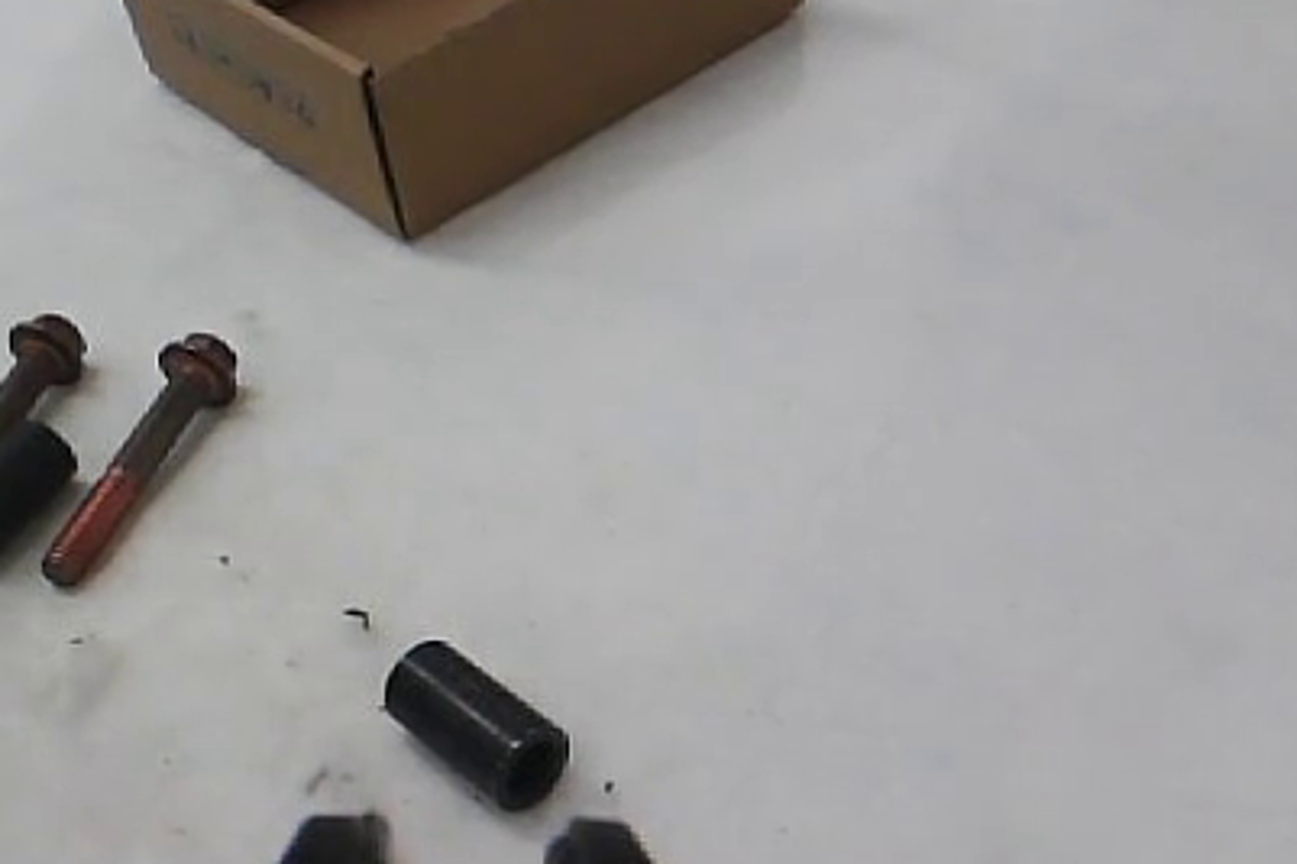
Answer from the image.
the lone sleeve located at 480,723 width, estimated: 1.8 cm.
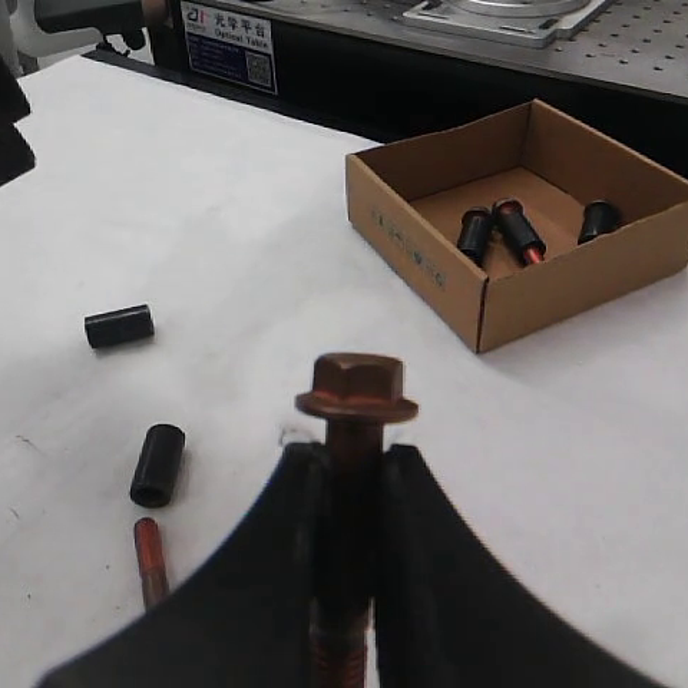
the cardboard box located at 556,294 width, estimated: 16.8 cm.
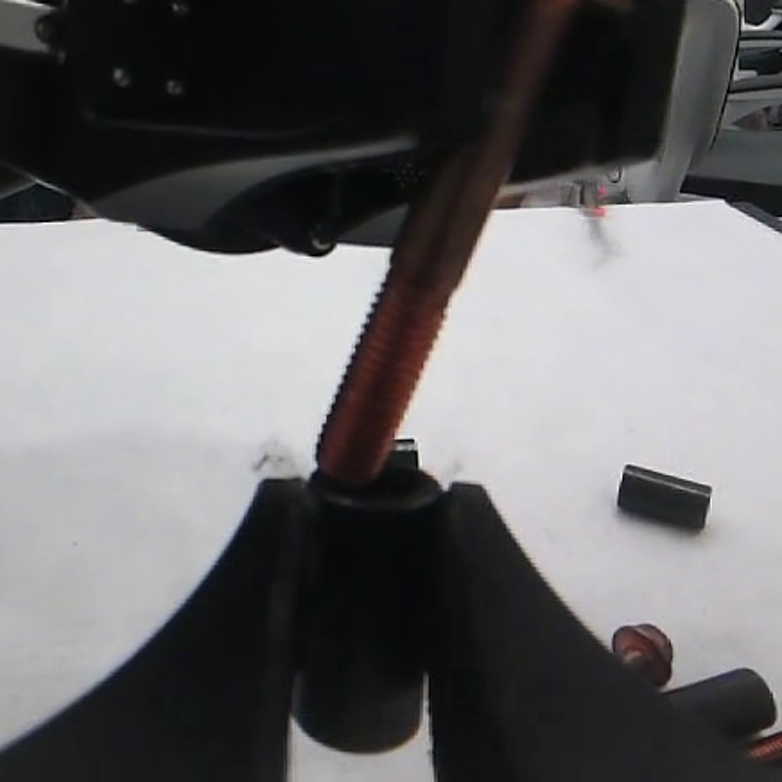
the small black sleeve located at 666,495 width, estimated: 1.9 cm.
